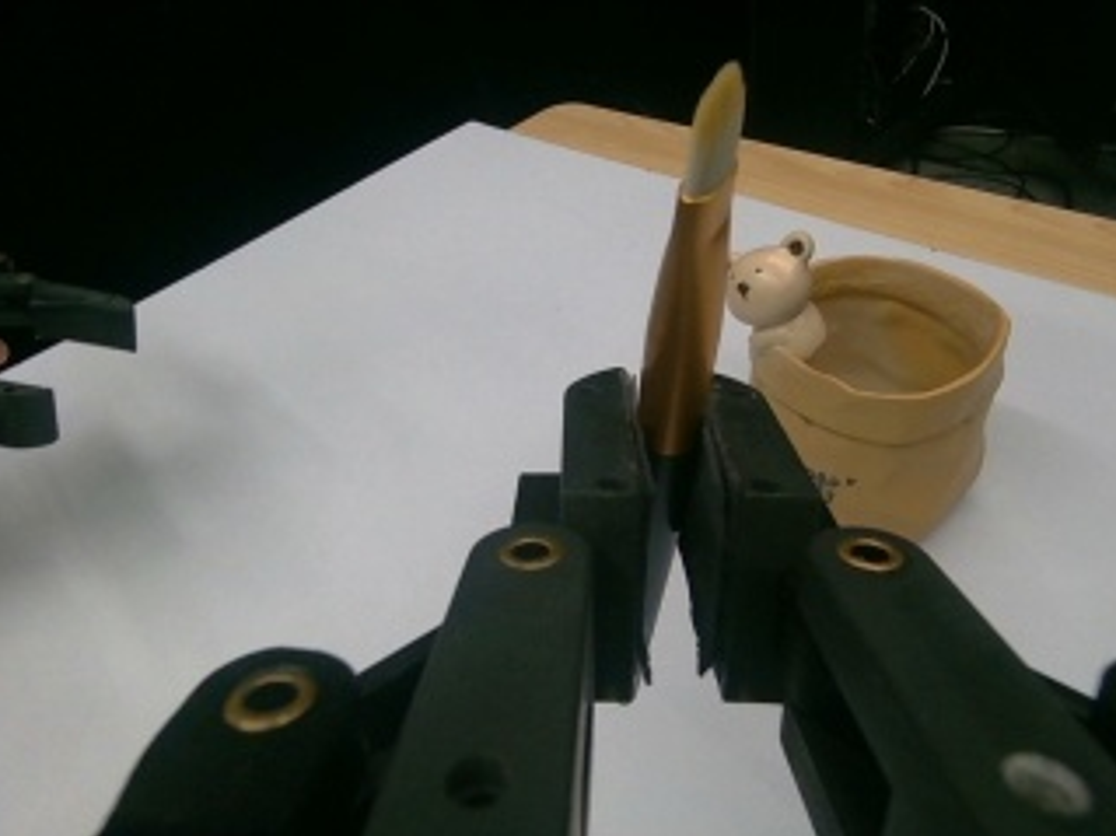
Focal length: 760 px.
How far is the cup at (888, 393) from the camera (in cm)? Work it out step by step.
Real span ≈ 7.2 cm
Endpoints: (749, 360), (983, 416)
Span in the image = sqrt((983 - 749)^2 + (416 - 360)^2) = 241 px
Distance from the camera = focal length * real span / span in the image = 760 * 7.2 / 241 = 22.7 cm
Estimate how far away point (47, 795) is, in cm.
25.9
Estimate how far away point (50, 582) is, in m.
0.333
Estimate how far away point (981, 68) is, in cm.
172.3
